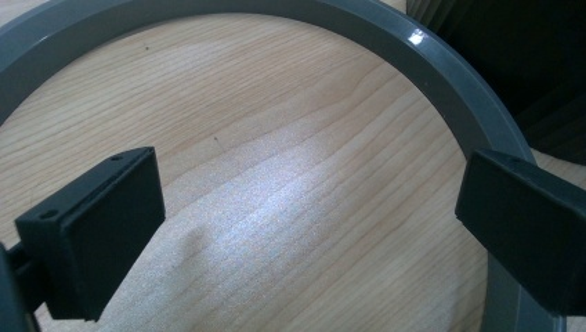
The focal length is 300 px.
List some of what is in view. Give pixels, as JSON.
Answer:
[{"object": "ring", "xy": [386, 42]}]

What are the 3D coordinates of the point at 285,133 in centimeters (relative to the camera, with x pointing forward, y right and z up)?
(14.8, -0.3, 1.6)

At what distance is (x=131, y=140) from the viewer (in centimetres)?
13.8

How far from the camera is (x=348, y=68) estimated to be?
0.171 metres

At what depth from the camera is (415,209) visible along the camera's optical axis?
0.137 m

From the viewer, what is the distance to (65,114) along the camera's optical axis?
14.1cm

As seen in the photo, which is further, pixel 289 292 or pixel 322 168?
pixel 322 168

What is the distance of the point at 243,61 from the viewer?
0.545 ft

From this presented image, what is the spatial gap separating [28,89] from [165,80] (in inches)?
2.43

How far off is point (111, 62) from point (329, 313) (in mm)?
162

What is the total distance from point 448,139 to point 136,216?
14.9 centimetres

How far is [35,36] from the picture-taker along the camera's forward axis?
0.453 ft

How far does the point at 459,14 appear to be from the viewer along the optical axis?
0.149 meters

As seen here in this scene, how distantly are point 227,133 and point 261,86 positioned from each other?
34 mm

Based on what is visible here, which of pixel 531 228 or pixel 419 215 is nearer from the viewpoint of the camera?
pixel 531 228

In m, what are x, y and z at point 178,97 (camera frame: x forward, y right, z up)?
(0.151, -0.057, 0.034)

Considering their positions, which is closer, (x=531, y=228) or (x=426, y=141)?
(x=531, y=228)

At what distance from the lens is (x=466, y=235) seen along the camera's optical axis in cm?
13.4
